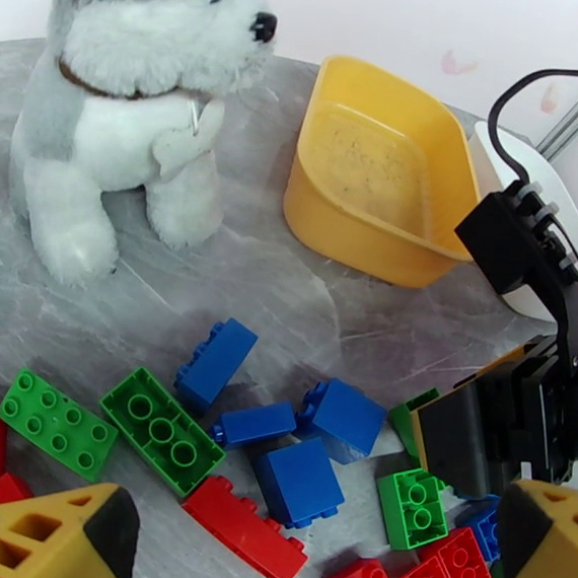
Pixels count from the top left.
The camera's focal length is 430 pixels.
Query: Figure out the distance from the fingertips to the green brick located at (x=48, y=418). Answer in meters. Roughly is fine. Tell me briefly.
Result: Estimated at 0.16 meters.
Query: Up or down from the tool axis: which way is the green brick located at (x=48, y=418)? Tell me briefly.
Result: Go down.
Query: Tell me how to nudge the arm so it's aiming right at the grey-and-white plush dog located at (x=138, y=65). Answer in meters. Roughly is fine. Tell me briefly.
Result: Slide 0.07 meters to the left and 0.10 meters up.
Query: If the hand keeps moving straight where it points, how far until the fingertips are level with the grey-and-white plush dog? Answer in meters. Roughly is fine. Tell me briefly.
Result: The grey-and-white plush dog is 0.11 meters ahead.
